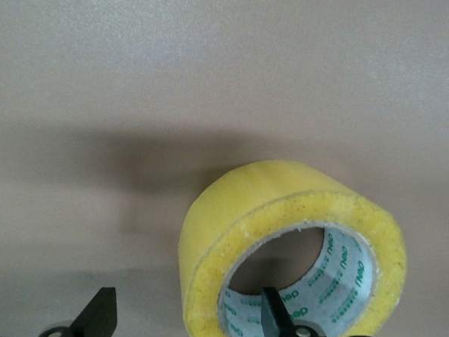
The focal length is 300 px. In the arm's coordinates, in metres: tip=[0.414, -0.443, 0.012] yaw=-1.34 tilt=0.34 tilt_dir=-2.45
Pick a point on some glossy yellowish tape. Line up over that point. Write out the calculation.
Glossy yellowish tape: at (266, 198)
Where the gripper would land: (188, 298)
Offset right in the picture ≈ 0.031 m
Offset up in the picture ≈ 0.071 m
Picture right, in the arm's axes = (cos(yaw), sin(yaw)) = (cos(-1.34), sin(-1.34)) = (0.229, -0.973)
Picture up, in the arm's axes = (-sin(yaw), cos(yaw)) = (0.973, 0.229)
Move = offset right × picture right + offset up × picture up = 0.031 × (0.229, -0.973) + 0.071 × (0.973, 0.229) = (0.076, -0.014) m
Goal = tip + move = (0.414, -0.443) + (0.076, -0.014) = (0.490, -0.457) m
Distance to move = √(0.076² + (-0.014)²) = 0.077 m
Lined up before moving (within 0.02 m)? 0.077 ≥ 0.02, so no
